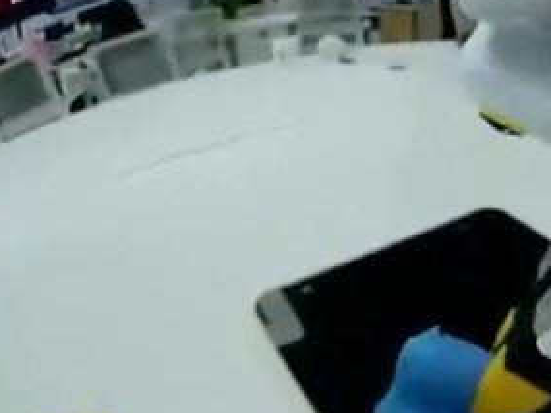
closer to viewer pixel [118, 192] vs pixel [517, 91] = pixel [517, 91]
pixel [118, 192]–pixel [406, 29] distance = 427.5 cm
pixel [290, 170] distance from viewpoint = 46.9 cm
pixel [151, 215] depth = 42.9 cm
